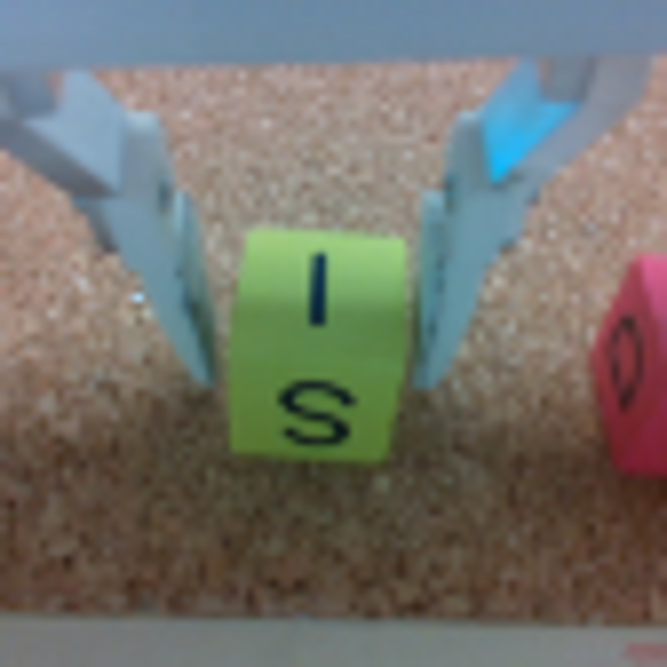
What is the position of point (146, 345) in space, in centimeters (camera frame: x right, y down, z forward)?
(-4.6, 0.3, 19.7)

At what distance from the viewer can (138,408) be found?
186 millimetres

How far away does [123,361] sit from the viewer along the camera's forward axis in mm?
194

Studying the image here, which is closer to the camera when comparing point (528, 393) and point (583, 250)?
point (528, 393)

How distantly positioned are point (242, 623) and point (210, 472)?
0.03 m

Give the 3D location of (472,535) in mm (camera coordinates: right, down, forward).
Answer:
(27, 41, 171)

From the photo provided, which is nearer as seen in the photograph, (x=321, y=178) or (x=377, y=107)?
(x=321, y=178)

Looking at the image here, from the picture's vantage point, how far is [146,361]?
7.65 inches

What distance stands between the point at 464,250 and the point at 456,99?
0.14 metres

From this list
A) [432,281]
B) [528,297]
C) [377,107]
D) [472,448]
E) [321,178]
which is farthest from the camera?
[377,107]

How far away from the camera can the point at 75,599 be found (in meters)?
0.16

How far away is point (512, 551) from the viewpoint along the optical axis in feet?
0.56

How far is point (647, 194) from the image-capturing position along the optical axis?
0.25 meters

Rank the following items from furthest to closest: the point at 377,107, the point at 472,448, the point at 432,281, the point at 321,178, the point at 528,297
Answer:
1. the point at 377,107
2. the point at 321,178
3. the point at 528,297
4. the point at 472,448
5. the point at 432,281

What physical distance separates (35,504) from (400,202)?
12.6cm

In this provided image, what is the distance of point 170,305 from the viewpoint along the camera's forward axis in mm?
163

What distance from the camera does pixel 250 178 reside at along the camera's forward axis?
0.24 m

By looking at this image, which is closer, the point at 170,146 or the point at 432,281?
the point at 432,281

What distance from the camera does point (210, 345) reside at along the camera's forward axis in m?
0.18

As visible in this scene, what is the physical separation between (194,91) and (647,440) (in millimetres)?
173

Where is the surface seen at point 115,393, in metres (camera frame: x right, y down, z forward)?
(-0.051, 0.013, 0.188)

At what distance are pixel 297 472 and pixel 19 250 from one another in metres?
0.10

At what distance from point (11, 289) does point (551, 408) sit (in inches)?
5.23
